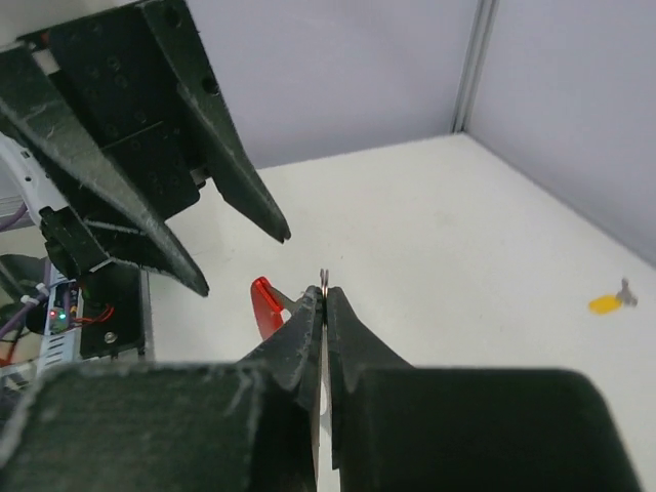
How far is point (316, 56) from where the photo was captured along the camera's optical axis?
0.75 metres

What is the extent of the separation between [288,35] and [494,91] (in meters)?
0.45

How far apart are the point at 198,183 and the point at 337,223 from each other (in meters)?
0.44

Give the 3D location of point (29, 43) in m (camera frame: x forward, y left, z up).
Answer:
(0.165, 0.125, 0.085)

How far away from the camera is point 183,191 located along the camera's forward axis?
0.22 metres

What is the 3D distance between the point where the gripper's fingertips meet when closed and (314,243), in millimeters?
472

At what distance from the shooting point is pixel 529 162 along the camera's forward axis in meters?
0.79

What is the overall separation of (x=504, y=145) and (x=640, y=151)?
0.904ft

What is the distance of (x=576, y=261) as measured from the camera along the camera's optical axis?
598 millimetres

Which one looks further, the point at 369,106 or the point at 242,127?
the point at 369,106

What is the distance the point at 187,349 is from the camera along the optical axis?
473 mm

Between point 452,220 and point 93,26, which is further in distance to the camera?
point 452,220

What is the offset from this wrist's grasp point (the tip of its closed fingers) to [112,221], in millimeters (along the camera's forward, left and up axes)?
(36, 100, 30)

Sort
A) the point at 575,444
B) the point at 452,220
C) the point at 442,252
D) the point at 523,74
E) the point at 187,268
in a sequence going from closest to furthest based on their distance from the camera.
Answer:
the point at 575,444
the point at 187,268
the point at 442,252
the point at 452,220
the point at 523,74

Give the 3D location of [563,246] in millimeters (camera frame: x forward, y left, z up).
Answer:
(626, -369, 4)

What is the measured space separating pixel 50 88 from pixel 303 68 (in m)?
0.66

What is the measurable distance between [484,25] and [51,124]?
0.87 m

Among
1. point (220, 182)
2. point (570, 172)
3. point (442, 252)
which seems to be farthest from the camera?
point (570, 172)

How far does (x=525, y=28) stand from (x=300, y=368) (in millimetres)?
869

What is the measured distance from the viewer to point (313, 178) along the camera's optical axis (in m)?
0.76

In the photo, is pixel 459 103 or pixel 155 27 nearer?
pixel 155 27

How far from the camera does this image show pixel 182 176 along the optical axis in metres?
0.22

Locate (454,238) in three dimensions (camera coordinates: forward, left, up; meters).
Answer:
(0.635, -0.199, 0.017)

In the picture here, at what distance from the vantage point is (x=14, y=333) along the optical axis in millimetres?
493

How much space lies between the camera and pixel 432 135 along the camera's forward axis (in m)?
0.96

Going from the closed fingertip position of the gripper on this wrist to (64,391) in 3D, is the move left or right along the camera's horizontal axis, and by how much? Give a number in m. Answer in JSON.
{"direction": "left", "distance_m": 0.021}

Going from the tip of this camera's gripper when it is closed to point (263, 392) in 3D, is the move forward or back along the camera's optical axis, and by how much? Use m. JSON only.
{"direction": "back", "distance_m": 0.116}
